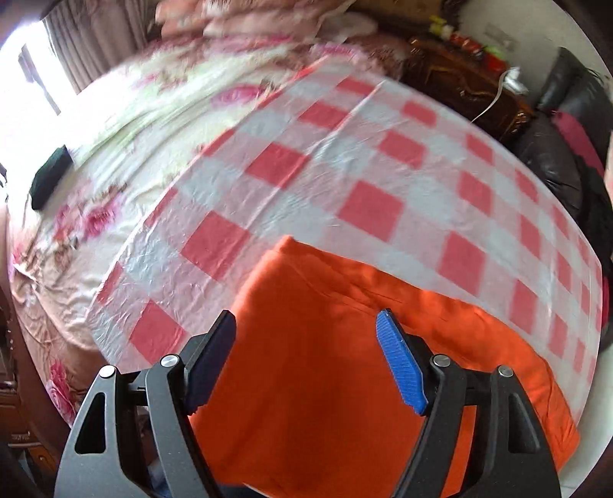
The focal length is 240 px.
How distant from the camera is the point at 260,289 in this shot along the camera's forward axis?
0.177 m

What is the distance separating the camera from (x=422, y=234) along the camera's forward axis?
0.220 m

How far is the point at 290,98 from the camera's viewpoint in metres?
0.292

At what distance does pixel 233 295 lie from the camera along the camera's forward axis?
19.9cm

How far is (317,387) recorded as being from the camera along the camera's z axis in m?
0.162

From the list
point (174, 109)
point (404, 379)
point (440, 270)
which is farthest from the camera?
point (174, 109)

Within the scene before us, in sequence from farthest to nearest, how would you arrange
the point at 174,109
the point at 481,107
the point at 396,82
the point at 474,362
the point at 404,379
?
the point at 481,107 → the point at 174,109 → the point at 396,82 → the point at 474,362 → the point at 404,379

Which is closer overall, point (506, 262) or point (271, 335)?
point (271, 335)

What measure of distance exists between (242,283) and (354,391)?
0.429ft

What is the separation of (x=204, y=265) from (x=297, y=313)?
10.0cm

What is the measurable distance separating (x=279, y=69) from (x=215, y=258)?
0.640m

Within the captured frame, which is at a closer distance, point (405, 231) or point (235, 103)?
point (405, 231)

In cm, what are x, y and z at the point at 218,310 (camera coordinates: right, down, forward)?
(-7.8, 4.7, 19.4)

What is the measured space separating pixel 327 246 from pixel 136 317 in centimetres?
20.4

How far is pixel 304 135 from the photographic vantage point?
0.263 meters

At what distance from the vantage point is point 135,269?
20.4 cm

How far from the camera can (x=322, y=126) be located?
0.882 feet

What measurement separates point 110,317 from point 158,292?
7.6 centimetres

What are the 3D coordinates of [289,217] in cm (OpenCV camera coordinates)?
(-1.7, -3.7, 22.3)

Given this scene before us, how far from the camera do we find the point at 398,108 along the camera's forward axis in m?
0.292

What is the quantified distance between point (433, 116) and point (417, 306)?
308 millimetres

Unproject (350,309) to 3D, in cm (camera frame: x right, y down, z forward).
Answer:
(3.3, 4.0, 17.6)

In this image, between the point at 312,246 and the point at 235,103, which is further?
the point at 235,103
